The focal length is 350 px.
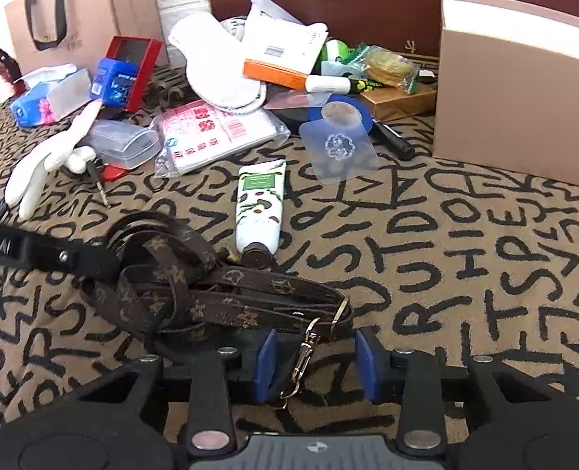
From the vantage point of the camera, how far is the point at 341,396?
0.151 m

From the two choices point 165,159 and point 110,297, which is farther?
point 165,159

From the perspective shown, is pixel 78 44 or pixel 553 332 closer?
pixel 553 332

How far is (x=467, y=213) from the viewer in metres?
0.233

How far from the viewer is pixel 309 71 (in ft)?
1.094

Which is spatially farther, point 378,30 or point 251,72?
point 378,30

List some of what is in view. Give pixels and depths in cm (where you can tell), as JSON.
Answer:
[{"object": "metal clip", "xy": [304, 356]}, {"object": "cardboard box", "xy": [547, 96], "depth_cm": 20.7}, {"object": "blue tape roll", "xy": [340, 114], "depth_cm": 30.3}]

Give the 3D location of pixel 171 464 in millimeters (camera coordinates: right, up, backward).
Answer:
(-20, -37, -48)

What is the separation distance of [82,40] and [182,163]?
0.422m

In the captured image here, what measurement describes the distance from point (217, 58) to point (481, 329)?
36.1cm

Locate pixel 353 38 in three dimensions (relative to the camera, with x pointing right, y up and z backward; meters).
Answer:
(0.091, 0.297, -0.480)

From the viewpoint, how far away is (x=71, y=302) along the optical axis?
0.209 m

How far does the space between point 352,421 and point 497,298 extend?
0.109m

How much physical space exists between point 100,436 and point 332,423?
11.5 centimetres

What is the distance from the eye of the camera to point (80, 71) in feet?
1.611

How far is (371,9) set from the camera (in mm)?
438

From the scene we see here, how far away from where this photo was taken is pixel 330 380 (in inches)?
6.19

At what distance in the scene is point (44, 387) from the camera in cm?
16.1
